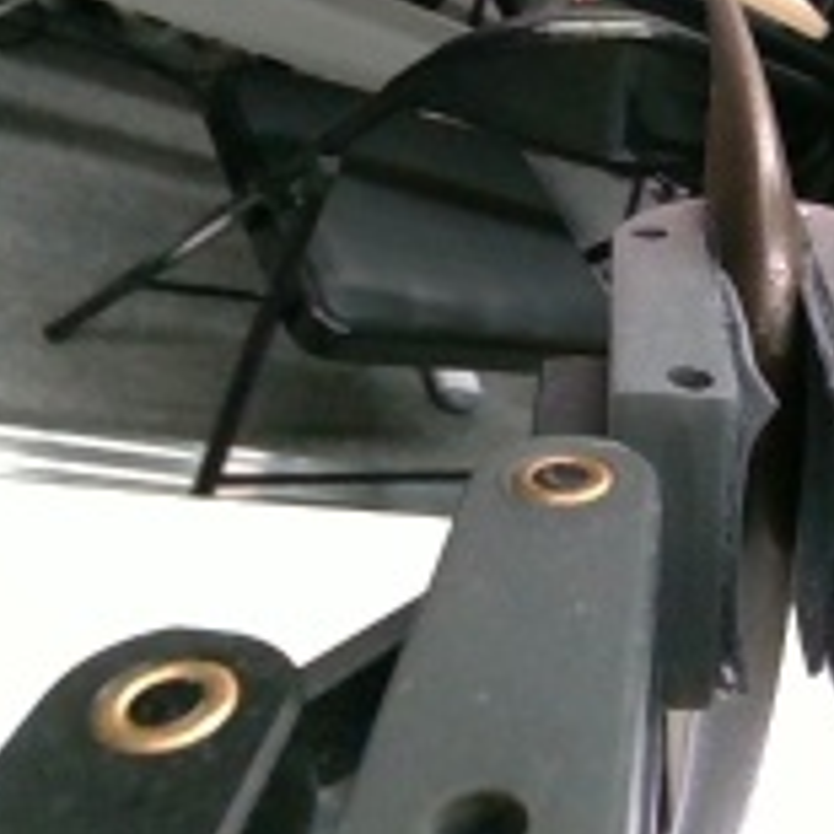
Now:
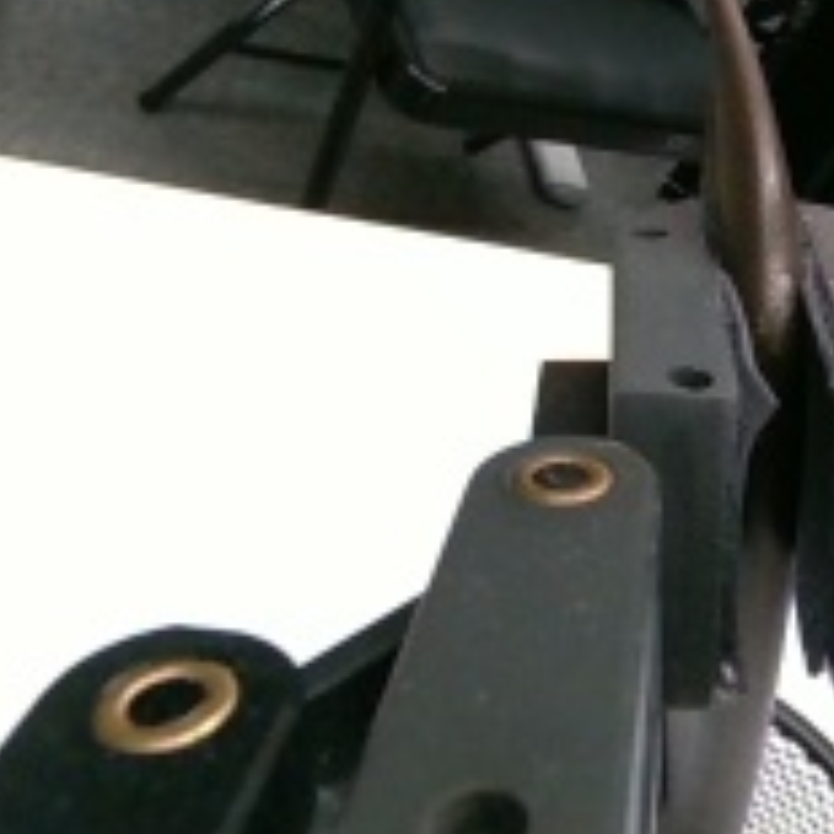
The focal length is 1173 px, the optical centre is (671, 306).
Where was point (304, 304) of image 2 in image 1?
[250, 590]
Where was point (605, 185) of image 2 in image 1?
[496, 389]
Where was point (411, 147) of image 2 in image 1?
[313, 365]
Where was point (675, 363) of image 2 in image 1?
on the gripper
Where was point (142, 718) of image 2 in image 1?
on the gripper
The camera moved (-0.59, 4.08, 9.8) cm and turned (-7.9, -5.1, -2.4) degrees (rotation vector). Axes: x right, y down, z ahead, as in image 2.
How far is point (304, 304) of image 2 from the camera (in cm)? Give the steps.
In image 1: (250, 590)
Lens distortion: small
With the camera's turn undone = (250, 590) rotated by (7.9, 5.1, 2.4) degrees = (365, 403)
Shift in y = 403 - 304 = 99 px
Pixels from centre = 403 - 306 = 97 px
Depth = (focal length * move down - pixels from centre * move ahead) / shift = (1173 * 4.08 - 97 * 9.8) / 99 = (4785.84 - 950.6) / 99 = 3835.24 / 99 = 38.7 cm
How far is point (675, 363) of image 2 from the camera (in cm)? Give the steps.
In image 1: it moves with the camera, so can't triangulate
Estimated depth ~ 8.7 cm
